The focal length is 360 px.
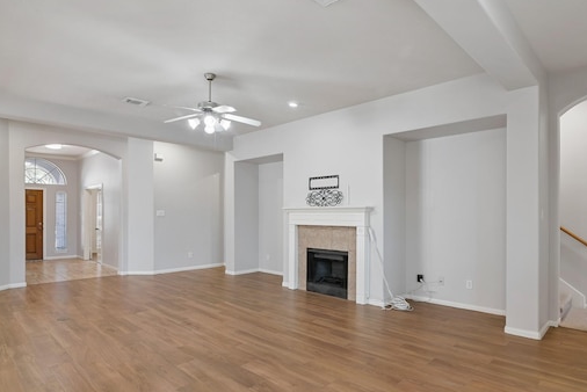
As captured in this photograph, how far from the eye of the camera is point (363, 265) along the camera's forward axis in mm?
5160

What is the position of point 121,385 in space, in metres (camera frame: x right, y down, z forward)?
(-1.28, 1.42, 2.73)

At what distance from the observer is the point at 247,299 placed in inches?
211

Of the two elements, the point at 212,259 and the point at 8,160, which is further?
the point at 212,259

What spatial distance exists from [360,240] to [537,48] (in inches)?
120

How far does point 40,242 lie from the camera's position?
33.9 feet

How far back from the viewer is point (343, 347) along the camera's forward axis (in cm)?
345

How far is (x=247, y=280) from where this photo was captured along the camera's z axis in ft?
22.7

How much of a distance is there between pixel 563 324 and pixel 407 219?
7.37 feet

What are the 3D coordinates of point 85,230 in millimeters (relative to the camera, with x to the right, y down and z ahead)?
(-5801, 967, 10352)

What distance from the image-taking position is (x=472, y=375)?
283cm

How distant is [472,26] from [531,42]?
1247 millimetres

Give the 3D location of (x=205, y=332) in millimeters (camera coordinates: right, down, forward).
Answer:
(-936, 1468, 3915)

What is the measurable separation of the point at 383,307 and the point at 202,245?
4.89 metres

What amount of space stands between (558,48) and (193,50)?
355 centimetres

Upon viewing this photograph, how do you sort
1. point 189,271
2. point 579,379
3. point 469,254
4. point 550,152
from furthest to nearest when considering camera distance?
point 189,271 → point 469,254 → point 550,152 → point 579,379

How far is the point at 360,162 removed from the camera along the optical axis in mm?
5329

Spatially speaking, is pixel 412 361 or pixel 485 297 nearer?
pixel 412 361

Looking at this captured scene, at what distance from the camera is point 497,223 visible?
4.57m

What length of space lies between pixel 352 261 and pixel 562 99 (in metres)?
3.26

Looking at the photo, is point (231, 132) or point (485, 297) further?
point (231, 132)

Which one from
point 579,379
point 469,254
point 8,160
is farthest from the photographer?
point 8,160

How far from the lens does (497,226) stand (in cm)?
457
